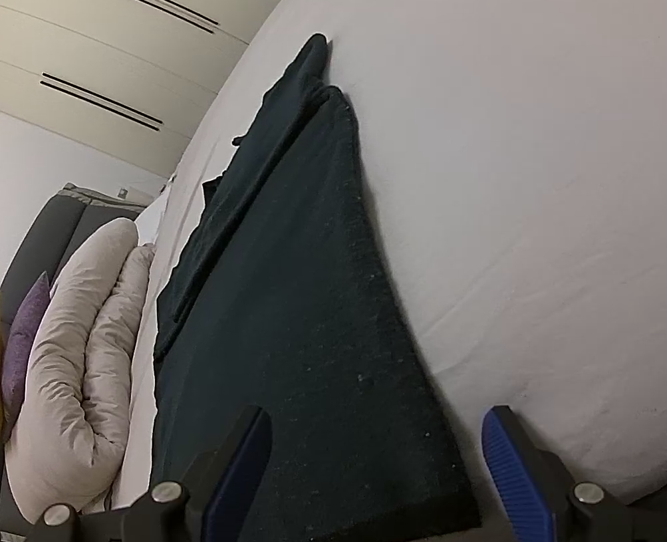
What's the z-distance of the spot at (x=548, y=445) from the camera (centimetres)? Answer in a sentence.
Relative to the camera, the spot at (x=548, y=445) sits at a depth of 9.7 centimetres.
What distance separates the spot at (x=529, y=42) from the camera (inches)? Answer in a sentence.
The estimated depth of the spot at (x=529, y=42) from the camera is 6.0 inches.
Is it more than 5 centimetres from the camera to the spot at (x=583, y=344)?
Yes.
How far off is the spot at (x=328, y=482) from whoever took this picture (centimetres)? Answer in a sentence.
The camera sees the spot at (x=328, y=482) at a depth of 16.3 centimetres.
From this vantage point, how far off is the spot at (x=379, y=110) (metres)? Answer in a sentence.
The spot at (x=379, y=110) appears at a camera distance of 0.254 metres.
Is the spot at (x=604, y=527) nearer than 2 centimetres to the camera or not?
No.
